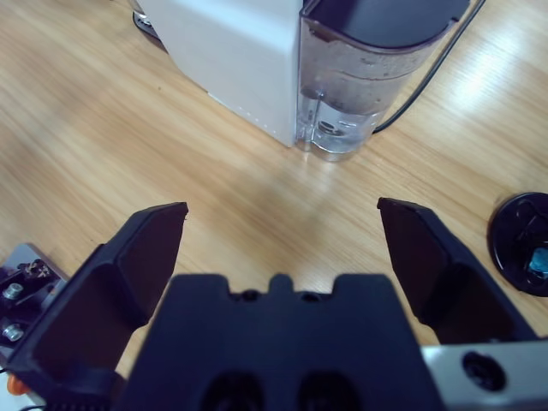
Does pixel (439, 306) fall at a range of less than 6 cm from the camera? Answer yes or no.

No

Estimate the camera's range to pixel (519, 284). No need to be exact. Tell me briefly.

Roughly 25 cm from the viewpoint.

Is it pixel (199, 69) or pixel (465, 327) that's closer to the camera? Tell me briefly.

Pixel (465, 327).

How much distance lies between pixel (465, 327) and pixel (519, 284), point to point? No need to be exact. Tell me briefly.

27 cm

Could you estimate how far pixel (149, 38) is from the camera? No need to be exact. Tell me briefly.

33 cm from the camera.

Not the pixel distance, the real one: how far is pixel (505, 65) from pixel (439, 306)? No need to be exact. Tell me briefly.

My estimate is 38 cm.

